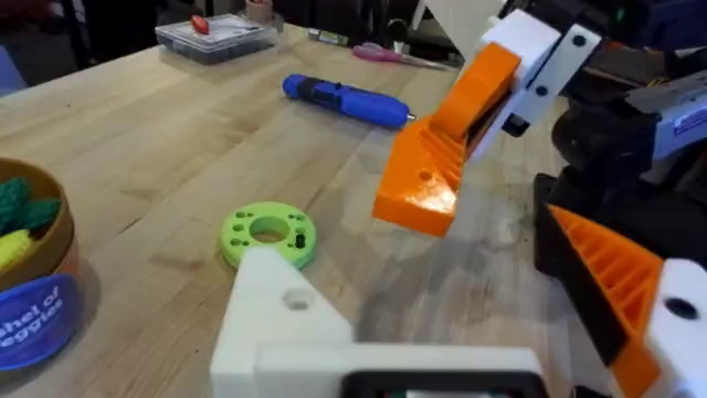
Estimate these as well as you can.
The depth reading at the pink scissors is 87.8 cm.
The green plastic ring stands 2.1 cm high.
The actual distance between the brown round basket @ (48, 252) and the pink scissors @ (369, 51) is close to 76.9 cm.
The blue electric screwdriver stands 4.0 cm high.
